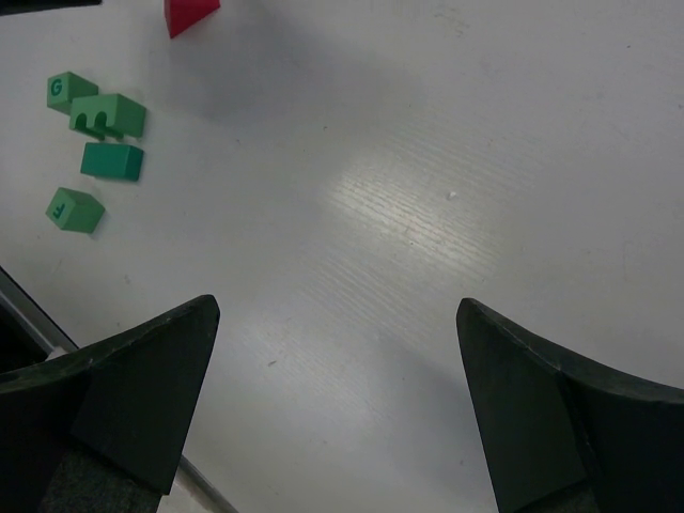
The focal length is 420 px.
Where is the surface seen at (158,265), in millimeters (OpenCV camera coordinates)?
(-166, 11, 360)

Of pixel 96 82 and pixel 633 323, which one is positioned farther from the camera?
pixel 96 82

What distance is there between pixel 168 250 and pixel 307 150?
150mm

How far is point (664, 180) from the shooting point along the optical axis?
0.762 feet

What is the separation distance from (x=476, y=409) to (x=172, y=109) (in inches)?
14.17

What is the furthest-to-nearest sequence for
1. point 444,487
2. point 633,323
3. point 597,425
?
point 444,487 > point 633,323 > point 597,425

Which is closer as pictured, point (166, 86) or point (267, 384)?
point (267, 384)

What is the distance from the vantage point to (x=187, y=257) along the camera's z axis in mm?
349

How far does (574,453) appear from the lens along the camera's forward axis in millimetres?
71

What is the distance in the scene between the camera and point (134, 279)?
0.369 meters

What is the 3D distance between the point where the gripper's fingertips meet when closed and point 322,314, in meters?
0.154

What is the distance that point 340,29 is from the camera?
31.6cm

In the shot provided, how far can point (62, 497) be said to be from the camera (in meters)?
0.074

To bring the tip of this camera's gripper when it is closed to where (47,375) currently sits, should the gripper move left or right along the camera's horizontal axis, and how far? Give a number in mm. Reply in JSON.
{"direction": "left", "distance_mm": 51}

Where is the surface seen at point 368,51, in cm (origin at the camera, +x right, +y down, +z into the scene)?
(1.2, -14.8, 30.6)

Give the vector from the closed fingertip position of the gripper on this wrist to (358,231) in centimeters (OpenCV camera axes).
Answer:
(1.1, -3.5, 14.7)

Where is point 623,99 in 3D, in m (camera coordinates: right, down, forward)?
(0.160, -0.090, 0.243)

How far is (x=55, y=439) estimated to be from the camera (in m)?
0.070

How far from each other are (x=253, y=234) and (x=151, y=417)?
23.3cm

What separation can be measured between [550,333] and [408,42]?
0.217m

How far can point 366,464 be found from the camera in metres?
0.279

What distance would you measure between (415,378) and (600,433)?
0.707 feet

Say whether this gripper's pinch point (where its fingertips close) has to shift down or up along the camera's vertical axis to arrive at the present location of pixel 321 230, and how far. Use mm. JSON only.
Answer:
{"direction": "up", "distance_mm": 36}

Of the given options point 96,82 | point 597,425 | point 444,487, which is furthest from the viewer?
point 96,82

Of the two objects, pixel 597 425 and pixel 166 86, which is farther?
pixel 166 86

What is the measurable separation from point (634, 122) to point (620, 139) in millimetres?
12

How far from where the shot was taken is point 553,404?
0.256 ft
